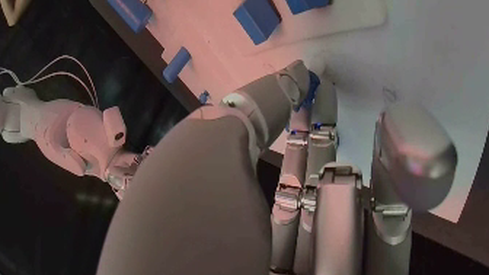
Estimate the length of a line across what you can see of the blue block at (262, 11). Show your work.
True span ≈ 2.0 cm
Endpoints: (243, 26), (273, 4)
Apparent span = √((273 − 243)² + (26 − 4)²) = 37 px
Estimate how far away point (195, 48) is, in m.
0.218
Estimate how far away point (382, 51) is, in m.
0.084
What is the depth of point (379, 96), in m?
0.106
